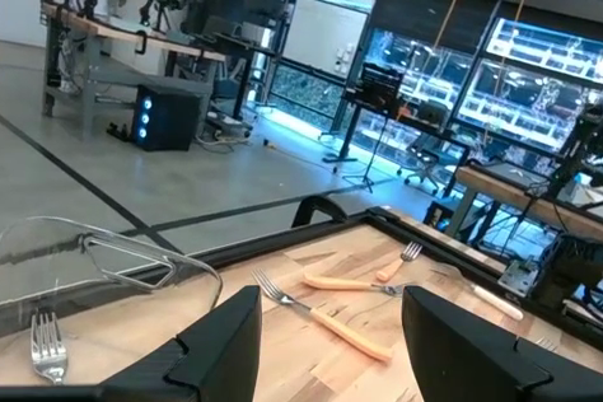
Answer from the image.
Operator: How far away from the fingertips is the silver fork at (45, 346)?
Robot: 12.7 inches.
